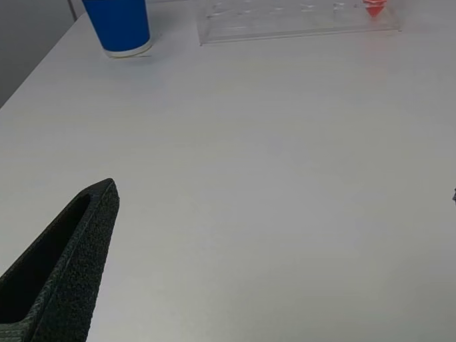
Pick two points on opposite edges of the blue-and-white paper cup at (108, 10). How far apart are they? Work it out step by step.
Actual size ≈ 6.5 cm
Opposite edges: (88, 13), (145, 5)
Apparent size = sqrt((145 - 88)^2 + (13 - 5)^2) = 58 px
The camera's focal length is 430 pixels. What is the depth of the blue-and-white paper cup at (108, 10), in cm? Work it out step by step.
Depth = focal length * actual size / apparent size = 430 * 6.5 / 58 = 48.2 cm
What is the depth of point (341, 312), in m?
0.24
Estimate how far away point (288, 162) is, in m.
0.34
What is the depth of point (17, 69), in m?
0.77
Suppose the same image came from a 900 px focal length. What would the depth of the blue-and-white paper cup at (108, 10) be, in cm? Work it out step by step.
Depth = focal length * actual size / apparent size = 900 * 6.5 / 58 = 100.9 cm
